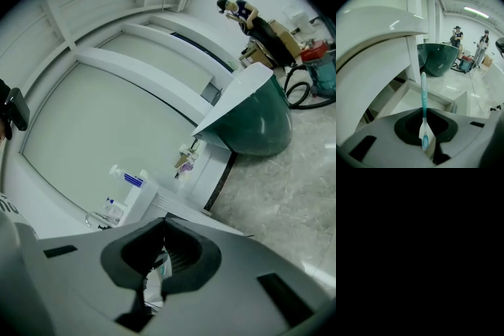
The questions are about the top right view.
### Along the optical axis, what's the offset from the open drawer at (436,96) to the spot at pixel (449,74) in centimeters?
around 88.3 centimetres

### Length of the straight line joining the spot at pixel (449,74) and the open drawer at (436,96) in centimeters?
around 113.3 centimetres

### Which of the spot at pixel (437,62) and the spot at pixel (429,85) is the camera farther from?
the spot at pixel (429,85)

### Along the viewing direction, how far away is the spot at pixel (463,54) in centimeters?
around 225.4 centimetres

